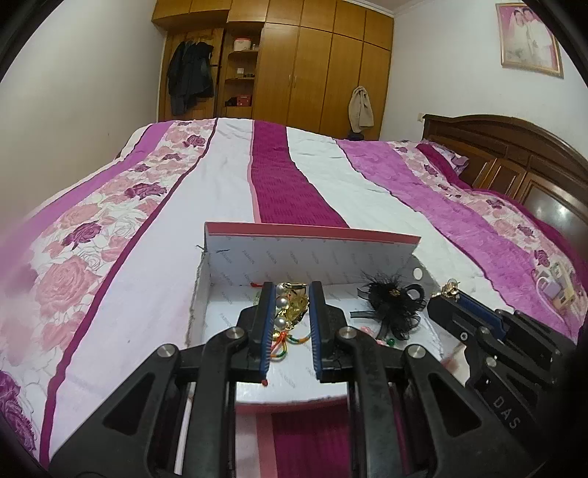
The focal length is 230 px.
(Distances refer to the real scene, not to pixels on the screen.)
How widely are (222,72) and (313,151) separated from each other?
2315 mm

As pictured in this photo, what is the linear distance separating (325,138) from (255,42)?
212.6 centimetres

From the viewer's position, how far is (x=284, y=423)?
0.439ft

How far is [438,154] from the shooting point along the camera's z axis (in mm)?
1254

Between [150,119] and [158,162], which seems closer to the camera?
[158,162]

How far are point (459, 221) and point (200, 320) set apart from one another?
2.508 feet

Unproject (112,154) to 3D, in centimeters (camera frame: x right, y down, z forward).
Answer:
(-177.8, -80.1, 163.4)

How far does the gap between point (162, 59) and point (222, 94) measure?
1.14 meters

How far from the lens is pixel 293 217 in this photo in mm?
450

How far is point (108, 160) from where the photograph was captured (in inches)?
61.96

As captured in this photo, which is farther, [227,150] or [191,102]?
[191,102]

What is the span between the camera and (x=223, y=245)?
23.5cm

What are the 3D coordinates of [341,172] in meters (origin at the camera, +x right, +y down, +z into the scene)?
(0.205, -0.249, 0.868)

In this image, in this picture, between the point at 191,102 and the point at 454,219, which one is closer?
the point at 454,219

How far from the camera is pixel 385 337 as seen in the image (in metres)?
0.22

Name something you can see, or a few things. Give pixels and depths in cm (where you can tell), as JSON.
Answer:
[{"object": "dark wooden headboard", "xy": [515, 166]}, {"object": "small gold earring", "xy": [451, 289], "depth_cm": 12.8}, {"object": "white cardboard box", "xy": [312, 254], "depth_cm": 26.3}, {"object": "black feathered hair clip", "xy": [393, 305], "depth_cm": 22.5}]

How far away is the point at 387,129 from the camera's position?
2333 millimetres

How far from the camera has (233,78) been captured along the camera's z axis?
2253 millimetres
